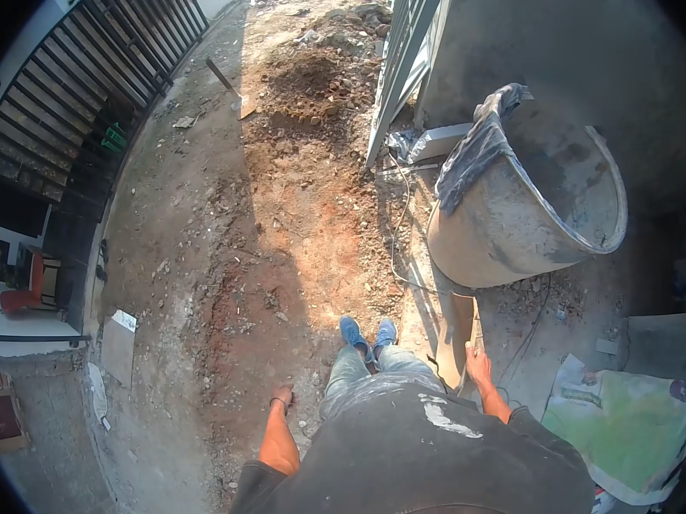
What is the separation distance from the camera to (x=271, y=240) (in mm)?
1603

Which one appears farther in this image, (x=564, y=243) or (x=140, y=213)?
(x=140, y=213)

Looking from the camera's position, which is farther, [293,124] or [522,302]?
[293,124]

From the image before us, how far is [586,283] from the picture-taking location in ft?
3.86

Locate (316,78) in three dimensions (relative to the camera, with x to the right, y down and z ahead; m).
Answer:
(-0.217, -1.380, 1.690)

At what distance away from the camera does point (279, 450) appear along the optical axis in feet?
1.24

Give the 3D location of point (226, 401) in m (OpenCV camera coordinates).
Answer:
(-0.755, 0.920, 1.381)

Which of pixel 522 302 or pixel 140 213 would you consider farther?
pixel 140 213

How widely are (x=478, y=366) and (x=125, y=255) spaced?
219.0 cm

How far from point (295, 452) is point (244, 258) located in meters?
1.35

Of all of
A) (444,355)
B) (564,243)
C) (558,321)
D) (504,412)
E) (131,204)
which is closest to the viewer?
(504,412)

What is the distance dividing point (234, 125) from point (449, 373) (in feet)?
6.81

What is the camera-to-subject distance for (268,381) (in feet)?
4.62

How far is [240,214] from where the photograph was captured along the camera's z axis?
160.6 cm

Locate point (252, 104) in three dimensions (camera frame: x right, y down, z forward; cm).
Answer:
(-69.7, -117.4, 168.9)

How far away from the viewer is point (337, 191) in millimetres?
1622

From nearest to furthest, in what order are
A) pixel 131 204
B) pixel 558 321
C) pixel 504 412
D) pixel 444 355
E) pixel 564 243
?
pixel 504 412
pixel 564 243
pixel 444 355
pixel 558 321
pixel 131 204

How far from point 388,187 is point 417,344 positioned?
93.2 cm

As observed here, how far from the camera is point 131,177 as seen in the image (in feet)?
5.07

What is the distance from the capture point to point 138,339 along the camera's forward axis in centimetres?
138.4

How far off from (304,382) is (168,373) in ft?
3.01

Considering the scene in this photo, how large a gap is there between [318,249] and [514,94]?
1283 millimetres

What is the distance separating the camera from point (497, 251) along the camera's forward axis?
2.431 feet
